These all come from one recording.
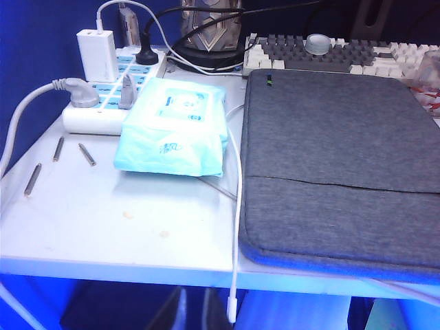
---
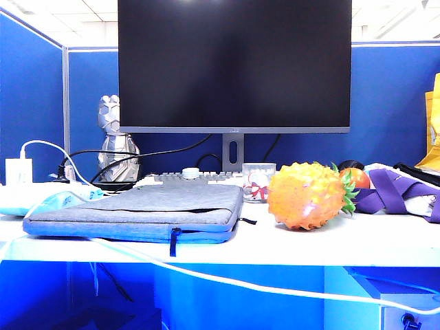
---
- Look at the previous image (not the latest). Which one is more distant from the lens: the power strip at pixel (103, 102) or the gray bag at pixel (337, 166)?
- the power strip
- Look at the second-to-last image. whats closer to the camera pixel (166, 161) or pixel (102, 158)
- pixel (166, 161)
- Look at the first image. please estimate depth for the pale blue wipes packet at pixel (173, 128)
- 348 millimeters
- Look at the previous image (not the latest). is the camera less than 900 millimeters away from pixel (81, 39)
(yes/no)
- yes
